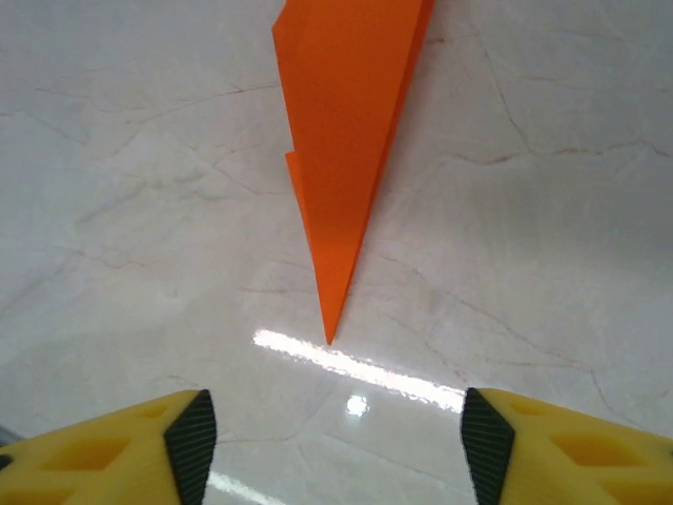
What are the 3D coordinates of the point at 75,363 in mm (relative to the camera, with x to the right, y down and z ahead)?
(-170, 73, 271)

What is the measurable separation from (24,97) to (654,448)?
342 mm

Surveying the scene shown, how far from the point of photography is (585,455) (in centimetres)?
7.0

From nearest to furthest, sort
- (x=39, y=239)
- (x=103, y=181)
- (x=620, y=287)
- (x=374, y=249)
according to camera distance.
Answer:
(x=620, y=287) < (x=374, y=249) < (x=103, y=181) < (x=39, y=239)

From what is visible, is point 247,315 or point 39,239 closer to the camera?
point 247,315

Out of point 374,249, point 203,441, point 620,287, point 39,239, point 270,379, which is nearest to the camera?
point 203,441

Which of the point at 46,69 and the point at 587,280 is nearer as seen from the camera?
the point at 587,280

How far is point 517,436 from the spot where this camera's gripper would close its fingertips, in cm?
3.9

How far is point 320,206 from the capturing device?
0.599 feet

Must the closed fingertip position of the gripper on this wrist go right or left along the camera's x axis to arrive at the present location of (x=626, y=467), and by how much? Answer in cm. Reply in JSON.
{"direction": "right", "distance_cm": 4.0}

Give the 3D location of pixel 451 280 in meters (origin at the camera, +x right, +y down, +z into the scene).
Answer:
(0.051, 0.011, 0.174)

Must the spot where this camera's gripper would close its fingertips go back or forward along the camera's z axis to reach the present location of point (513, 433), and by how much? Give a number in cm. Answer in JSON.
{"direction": "back", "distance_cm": 2.4}

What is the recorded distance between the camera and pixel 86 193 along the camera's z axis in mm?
250

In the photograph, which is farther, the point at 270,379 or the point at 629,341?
the point at 270,379

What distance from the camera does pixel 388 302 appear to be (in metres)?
0.186

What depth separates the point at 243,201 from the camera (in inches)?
8.21

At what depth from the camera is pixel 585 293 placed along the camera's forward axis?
15.6 cm

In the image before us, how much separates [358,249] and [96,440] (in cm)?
13.1

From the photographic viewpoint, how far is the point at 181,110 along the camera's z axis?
0.712ft

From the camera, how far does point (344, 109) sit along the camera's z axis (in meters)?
0.172

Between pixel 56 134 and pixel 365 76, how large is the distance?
20.5 centimetres

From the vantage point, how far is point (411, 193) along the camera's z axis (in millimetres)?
176

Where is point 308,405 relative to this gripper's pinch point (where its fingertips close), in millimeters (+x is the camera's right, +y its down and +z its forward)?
(-13, 41, 115)

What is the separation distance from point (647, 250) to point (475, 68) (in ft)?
0.304

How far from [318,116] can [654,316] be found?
0.149 metres

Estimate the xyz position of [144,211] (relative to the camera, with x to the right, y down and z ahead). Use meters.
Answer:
(-0.106, -0.024, 0.234)

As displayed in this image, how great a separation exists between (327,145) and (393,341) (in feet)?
0.300
